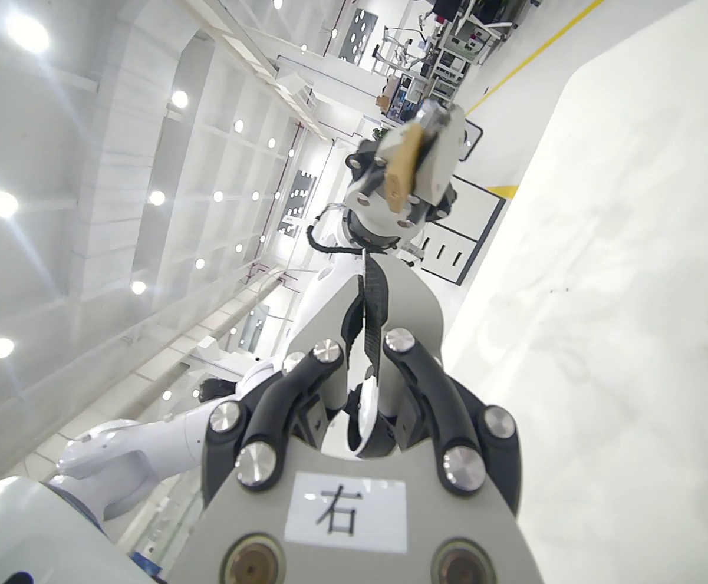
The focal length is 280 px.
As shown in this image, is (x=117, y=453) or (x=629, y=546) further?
(x=117, y=453)

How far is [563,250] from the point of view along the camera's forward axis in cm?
33.3

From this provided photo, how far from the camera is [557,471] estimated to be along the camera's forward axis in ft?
0.818

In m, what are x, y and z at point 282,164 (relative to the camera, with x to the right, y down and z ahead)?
(-1.584, -2.926, 6.152)

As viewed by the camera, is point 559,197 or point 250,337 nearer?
point 559,197

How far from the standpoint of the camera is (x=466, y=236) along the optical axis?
2.178 metres

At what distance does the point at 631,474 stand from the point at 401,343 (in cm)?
24.4

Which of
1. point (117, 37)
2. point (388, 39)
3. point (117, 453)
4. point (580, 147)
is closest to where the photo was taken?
point (580, 147)

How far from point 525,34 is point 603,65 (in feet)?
12.817

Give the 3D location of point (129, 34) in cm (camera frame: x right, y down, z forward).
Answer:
(-211.8, -241.4, 218.7)

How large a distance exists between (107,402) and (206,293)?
2.441 m

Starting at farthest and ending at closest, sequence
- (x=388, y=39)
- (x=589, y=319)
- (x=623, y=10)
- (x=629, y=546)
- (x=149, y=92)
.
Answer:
(x=388, y=39) > (x=149, y=92) > (x=623, y=10) > (x=589, y=319) > (x=629, y=546)

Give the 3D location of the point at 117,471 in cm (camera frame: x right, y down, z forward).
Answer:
(-37.6, 28.8, 41.8)

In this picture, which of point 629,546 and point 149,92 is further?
point 149,92

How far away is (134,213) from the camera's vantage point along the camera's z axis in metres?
3.220

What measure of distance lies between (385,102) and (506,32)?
1964mm

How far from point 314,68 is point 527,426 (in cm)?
567.8

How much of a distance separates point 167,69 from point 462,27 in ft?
13.947

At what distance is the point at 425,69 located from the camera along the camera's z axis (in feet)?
16.517

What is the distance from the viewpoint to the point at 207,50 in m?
3.175

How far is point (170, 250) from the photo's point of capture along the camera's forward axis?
4215mm

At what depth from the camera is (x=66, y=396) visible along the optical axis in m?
3.356

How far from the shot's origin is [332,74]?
14.369ft
